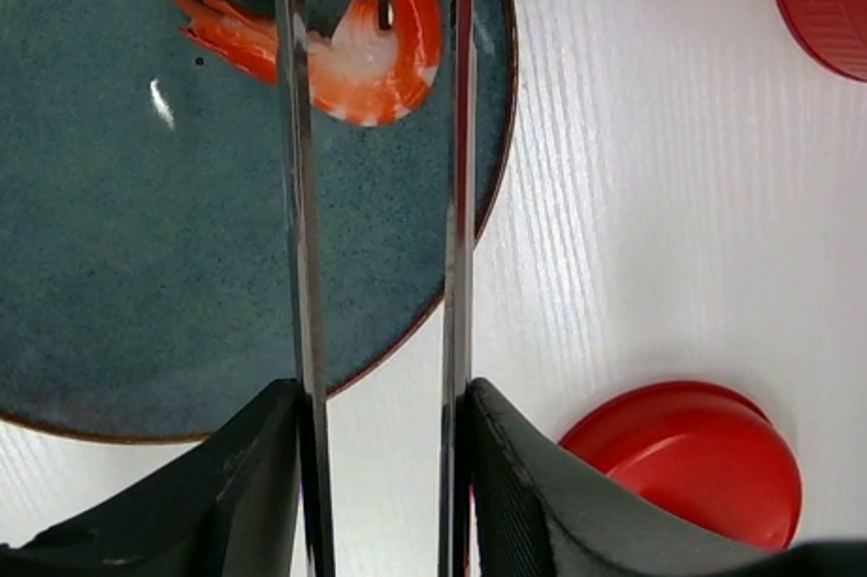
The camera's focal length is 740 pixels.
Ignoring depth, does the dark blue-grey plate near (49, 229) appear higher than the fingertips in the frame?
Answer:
Yes.
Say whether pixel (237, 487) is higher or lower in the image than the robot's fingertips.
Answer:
Pixel (237, 487) is lower in the image.
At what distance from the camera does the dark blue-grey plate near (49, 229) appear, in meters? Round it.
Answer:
I'd say 0.22 m.
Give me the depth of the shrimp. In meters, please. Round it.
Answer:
Roughly 0.21 m from the viewpoint.
